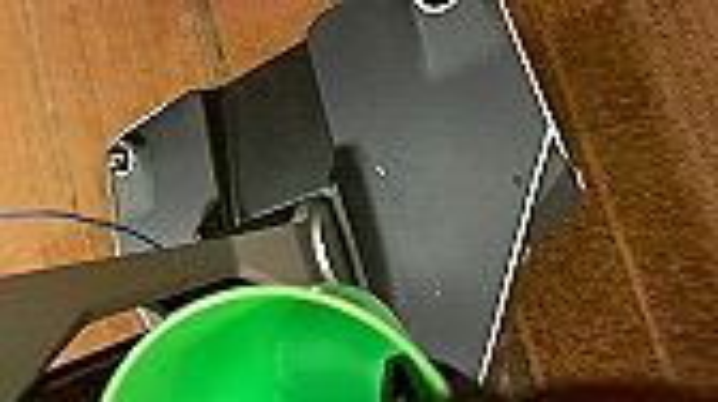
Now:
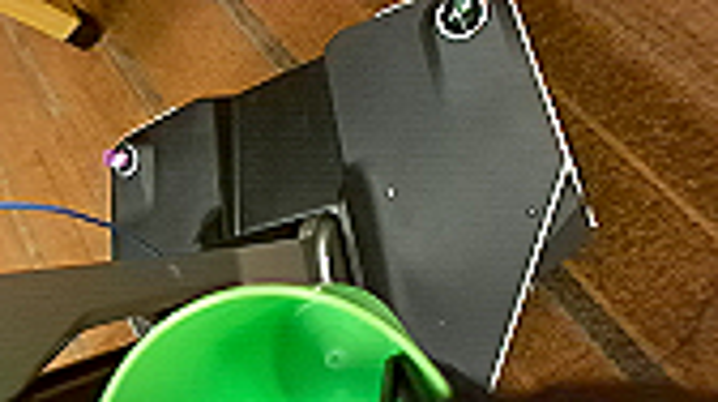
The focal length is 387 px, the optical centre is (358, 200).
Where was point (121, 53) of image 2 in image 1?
out of view
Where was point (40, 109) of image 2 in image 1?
out of view
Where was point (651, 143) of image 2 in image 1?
[662, 276]
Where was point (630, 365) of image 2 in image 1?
out of view
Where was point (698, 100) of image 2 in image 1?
out of view
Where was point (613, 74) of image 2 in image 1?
[663, 195]
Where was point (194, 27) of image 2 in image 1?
out of view
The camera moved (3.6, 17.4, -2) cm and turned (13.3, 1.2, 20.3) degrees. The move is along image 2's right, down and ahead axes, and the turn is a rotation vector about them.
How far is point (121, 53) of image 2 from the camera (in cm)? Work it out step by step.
Same point in image 1: out of view, so can't triangulate
Estimated depth: about 105.1 cm
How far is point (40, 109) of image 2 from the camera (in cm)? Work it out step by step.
Same point in image 1: out of view, so can't triangulate
Estimated depth: about 117.0 cm
